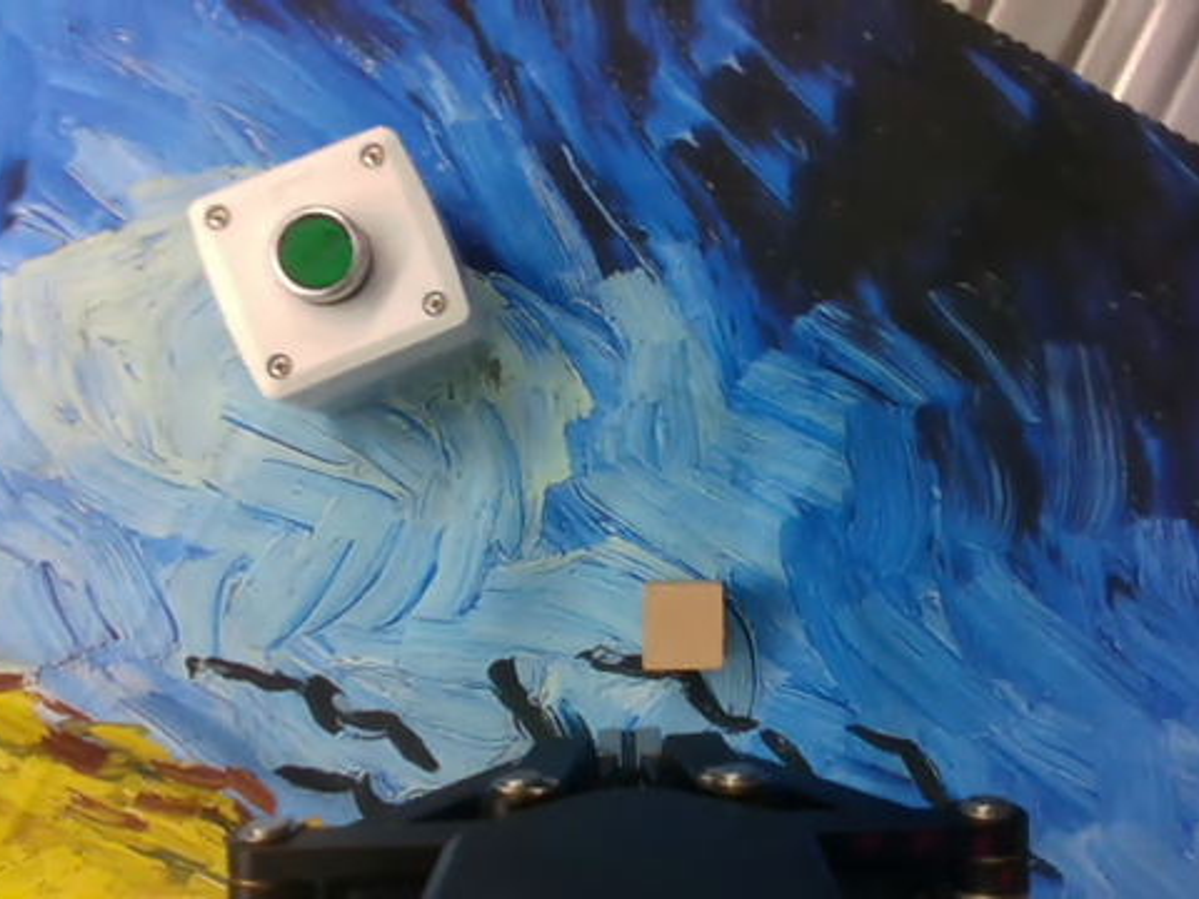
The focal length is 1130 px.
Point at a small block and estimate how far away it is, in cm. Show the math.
Pixel: (683, 608)
Opposite edges: (683, 583), (683, 670)
Apparent span = 670 - 583 = 87 px
Actual span ≈ 3.0 cm
Depth = focal length · actual span / apparent span = 1130 · 3.0 / 87 = 39.0 cm
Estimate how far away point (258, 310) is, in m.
0.354
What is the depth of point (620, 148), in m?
0.434
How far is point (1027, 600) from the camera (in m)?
0.425
